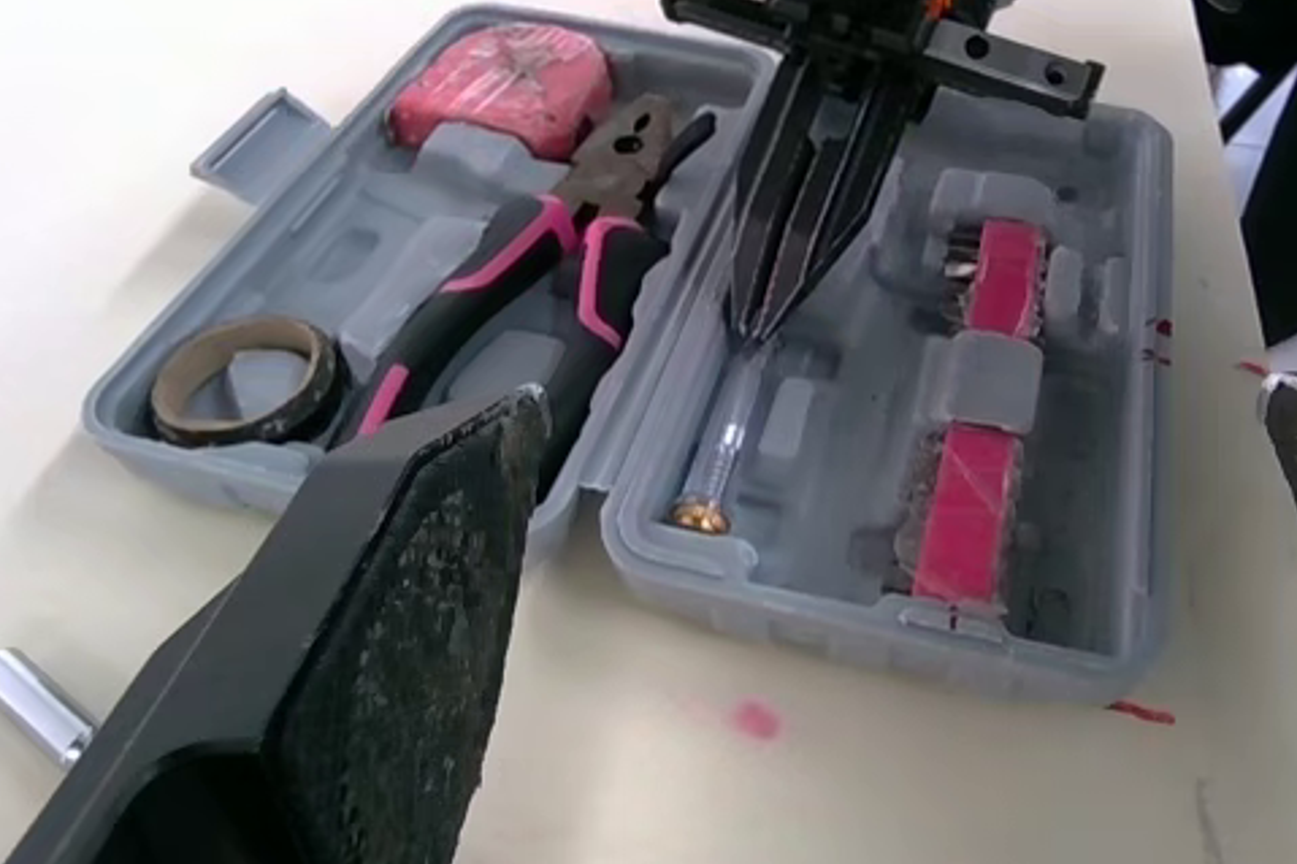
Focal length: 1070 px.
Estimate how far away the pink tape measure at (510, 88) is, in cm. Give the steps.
Actual size ~ 6.0 cm
Endpoints: (413, 79), (609, 98)
Apparent size = sqrt((609 - 413)**2 + (98 - 79)**2) = 197 px
Distance = focal length * actual size / apparent size = 1070 * 6.0 / 197 = 32.6 cm
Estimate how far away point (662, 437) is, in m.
0.24
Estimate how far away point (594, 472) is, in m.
0.23
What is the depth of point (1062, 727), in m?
0.22
